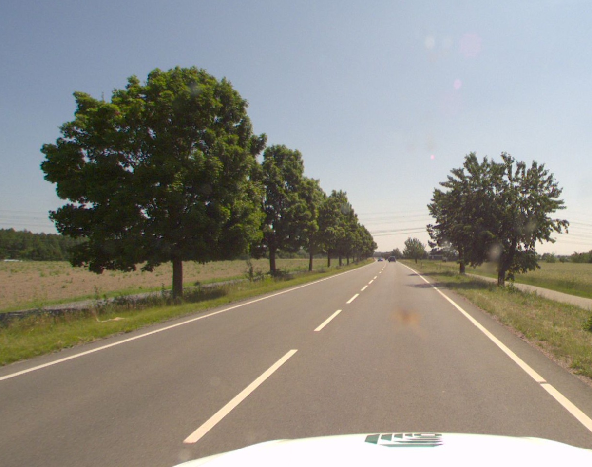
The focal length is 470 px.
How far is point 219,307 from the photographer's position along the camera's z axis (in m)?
15.9

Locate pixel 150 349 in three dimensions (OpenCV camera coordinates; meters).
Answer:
(-2.35, 1.96, 8.63)

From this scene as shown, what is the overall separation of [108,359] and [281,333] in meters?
3.07

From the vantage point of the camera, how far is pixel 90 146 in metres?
19.9

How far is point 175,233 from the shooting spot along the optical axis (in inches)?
750

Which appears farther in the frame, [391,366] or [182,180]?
[182,180]

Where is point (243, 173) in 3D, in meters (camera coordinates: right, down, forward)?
(-1.92, -2.42, 20.43)

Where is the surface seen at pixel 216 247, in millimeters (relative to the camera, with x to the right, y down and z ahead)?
(-3080, 617, 20897)

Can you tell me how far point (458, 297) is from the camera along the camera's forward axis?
646 inches

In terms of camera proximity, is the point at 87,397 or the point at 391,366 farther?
the point at 391,366

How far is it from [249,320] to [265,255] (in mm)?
24879

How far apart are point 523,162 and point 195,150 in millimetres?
15902

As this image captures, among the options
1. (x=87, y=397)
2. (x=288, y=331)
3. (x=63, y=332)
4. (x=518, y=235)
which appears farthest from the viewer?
(x=518, y=235)

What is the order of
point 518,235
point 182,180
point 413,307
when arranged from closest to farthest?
point 413,307
point 182,180
point 518,235

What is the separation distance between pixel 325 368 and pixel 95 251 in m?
15.6

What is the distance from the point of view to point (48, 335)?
10869mm

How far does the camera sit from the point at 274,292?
2184 cm

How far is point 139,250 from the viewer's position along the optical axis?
19.0 meters

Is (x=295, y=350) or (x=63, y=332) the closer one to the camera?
(x=295, y=350)

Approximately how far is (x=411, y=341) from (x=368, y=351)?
1104mm

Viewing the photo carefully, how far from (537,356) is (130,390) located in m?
5.41

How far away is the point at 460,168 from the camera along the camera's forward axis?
28146mm

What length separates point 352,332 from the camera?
31.0ft
